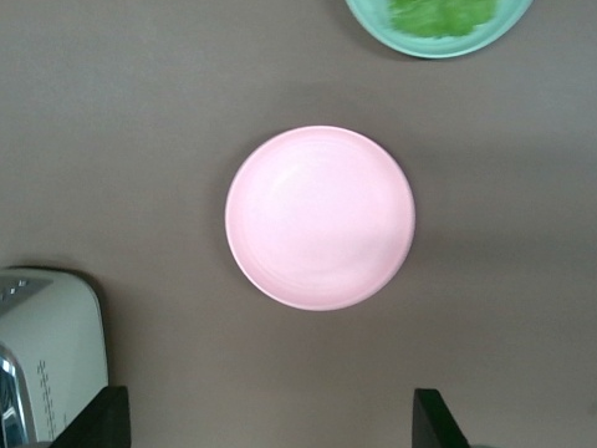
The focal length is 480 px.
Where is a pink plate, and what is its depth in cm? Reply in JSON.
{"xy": [320, 217], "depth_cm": 53.4}
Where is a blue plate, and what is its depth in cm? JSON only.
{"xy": [367, 3], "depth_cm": 47.4}
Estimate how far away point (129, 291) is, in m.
0.56
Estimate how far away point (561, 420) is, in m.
0.60
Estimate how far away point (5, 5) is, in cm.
48.3
